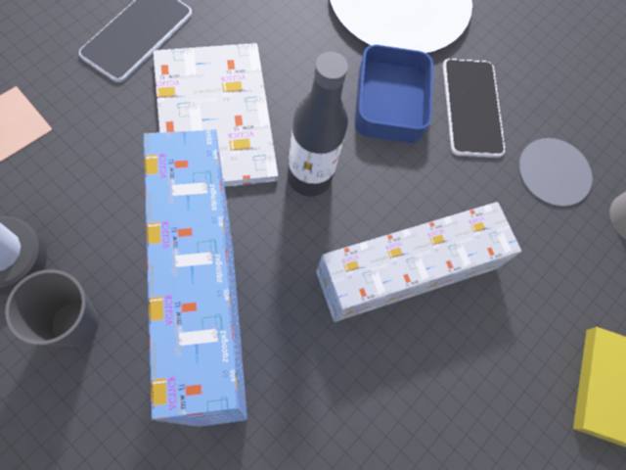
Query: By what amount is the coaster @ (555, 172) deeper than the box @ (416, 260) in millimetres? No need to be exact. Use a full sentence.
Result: The camera's distance to the coaster @ (555, 172) is greater than its distance to the box @ (416, 260) by 137 mm.
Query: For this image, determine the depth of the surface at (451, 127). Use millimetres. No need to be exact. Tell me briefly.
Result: The surface at (451, 127) sits 756 mm from the camera.
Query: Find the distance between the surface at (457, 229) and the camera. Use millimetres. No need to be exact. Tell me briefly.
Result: The surface at (457, 229) sits 633 mm from the camera.
